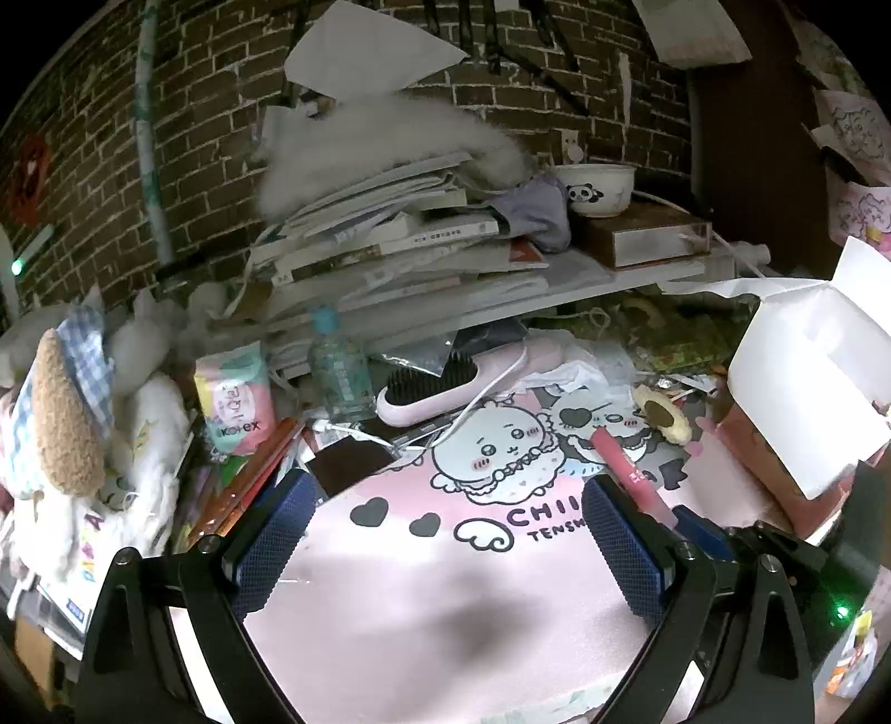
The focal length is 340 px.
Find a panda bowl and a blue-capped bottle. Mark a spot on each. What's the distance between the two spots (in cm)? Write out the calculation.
Panda bowl: pixel (598, 189), depth ≈ 31.6 cm
Blue-capped bottle: pixel (338, 365), depth ≈ 29.1 cm
Gap in the image plane ≈ 33.5 cm
Depth gap = 31.6 − 29.1 = 2.5 cm
Straight-line distance = √(gap in the image plane² + depth gap²) = √(33.5² + 2.5²) = 33.6 cm
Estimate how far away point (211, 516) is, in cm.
20.6
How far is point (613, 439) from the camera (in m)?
0.266
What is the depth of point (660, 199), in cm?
37.2
